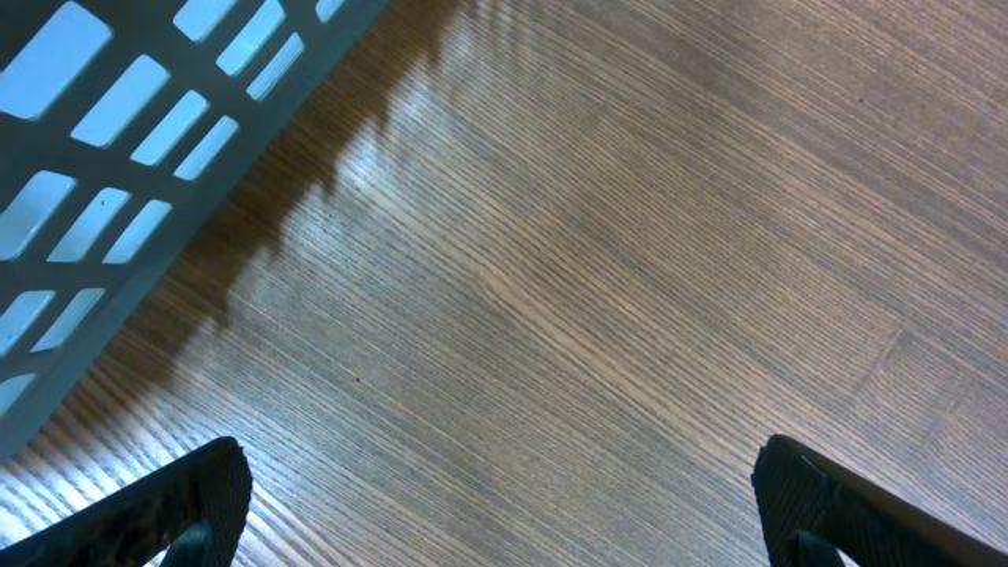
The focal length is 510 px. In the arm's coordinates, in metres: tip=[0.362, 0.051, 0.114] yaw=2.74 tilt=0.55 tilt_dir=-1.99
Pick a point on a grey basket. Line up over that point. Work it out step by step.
Grey basket: at (155, 87)
Spot straight below the gripper: (500, 389)
Offset right in the picture ≈ -0.096 m
Offset up in the picture ≈ 0.090 m
Picture right, in the arm's axes = (cos(yaw), sin(yaw)) = (cos(2.74), sin(2.74)) = (-0.920, 0.391)
Picture up, in the arm's axes = (-sin(yaw), cos(yaw)) = (-0.391, -0.920)
Move = offset right × picture right + offset up × picture up = -0.096 × (-0.920, 0.391) + 0.090 × (-0.391, -0.920) = (0.053, -0.120) m
Goal = tip + move = (0.362, 0.051) + (0.053, -0.120) = (0.415, -0.069) m
Length of the move = √(0.053² + (-0.120)²) = 0.131 m
Already lined up (within 0.02 m)? 0.131 ≥ 0.02, so no
